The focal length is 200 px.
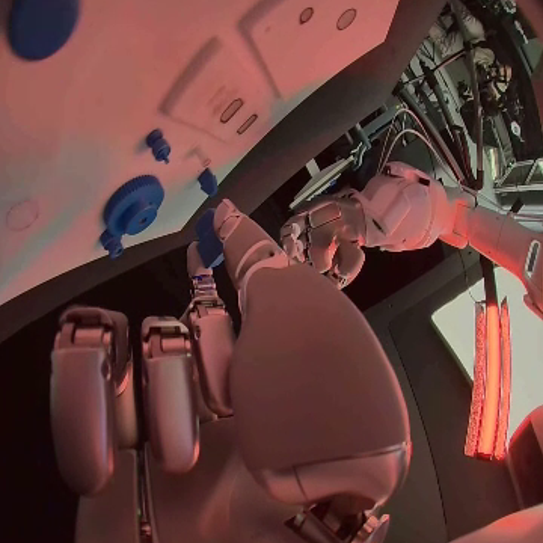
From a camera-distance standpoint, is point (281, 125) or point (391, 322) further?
point (391, 322)

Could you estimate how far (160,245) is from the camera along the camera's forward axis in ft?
1.106

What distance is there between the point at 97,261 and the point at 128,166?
0.472ft

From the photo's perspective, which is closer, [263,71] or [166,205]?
[263,71]

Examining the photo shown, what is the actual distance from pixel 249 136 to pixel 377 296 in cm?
307.0

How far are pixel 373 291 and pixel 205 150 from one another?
10.052 feet

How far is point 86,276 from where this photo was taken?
0.649 ft

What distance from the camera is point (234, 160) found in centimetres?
26.5

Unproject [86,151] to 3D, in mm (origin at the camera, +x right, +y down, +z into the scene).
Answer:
(-108, -62, 83)

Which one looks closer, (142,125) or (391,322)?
(142,125)

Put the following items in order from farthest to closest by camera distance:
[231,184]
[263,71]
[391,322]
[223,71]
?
[391,322] → [231,184] → [263,71] → [223,71]

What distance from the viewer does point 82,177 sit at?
0.301ft

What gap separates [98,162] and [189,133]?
7.8 centimetres

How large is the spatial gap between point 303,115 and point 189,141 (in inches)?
7.94

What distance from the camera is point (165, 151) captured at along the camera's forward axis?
126 millimetres

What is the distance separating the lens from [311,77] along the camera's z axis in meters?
0.186

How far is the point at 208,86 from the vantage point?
11.5cm

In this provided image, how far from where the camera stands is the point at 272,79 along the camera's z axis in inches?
5.97

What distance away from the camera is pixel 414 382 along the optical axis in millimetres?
1513

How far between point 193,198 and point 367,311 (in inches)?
113.88

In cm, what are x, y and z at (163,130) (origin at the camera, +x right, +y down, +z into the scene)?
(-7.7, -8.7, 12.6)

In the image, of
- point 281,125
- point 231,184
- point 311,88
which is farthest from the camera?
point 231,184

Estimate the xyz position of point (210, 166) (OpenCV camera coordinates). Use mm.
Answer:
(-72, -104, 229)
